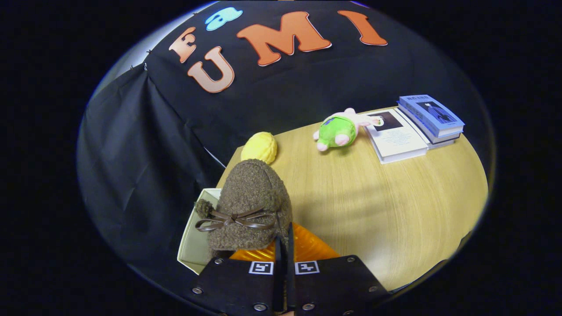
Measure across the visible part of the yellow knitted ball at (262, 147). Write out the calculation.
True size ~ 13.1 cm
Edges: (244, 145), (277, 149)
Size in pixels = sqrt((277 - 244)**2 + (149 - 145)**2) = 33 px
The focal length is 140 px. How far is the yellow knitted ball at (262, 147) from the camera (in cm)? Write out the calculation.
Distance from the camera = focal length * true size / size in pixels = 140 * 13.1 / 33 = 55.6 cm
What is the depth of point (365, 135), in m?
0.46
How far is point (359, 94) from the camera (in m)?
0.55
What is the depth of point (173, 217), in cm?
65.8
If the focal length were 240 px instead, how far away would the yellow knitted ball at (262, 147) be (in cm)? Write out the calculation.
Distance from the camera = focal length * true size / size in pixels = 240 * 13.1 / 33 = 95.3 cm
